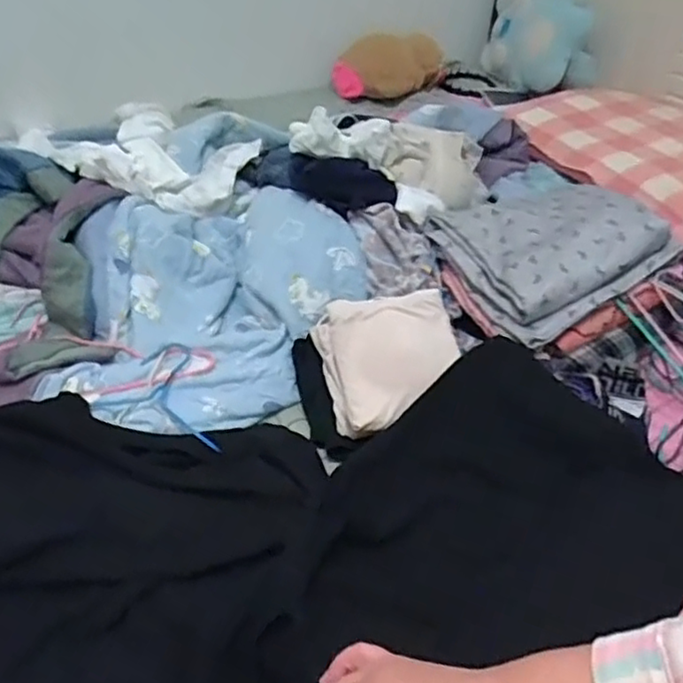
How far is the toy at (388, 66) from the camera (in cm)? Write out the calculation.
Edge pixels: (333, 67), (443, 67)
Physical size ≈ 27.5 cm
Size in the image = 443 - 333 = 110 px
Focal length ≈ 660 px
Distance from the camera = focal length × physical size / size in the image = 660 × 27.5 / 110 = 165.0 cm
